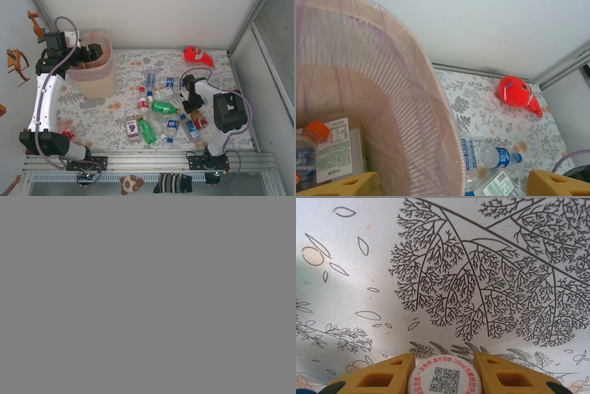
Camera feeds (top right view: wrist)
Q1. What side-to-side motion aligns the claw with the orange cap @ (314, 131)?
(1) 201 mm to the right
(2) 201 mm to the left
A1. 2

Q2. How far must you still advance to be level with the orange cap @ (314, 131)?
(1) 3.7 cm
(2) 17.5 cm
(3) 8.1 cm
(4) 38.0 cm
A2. 2

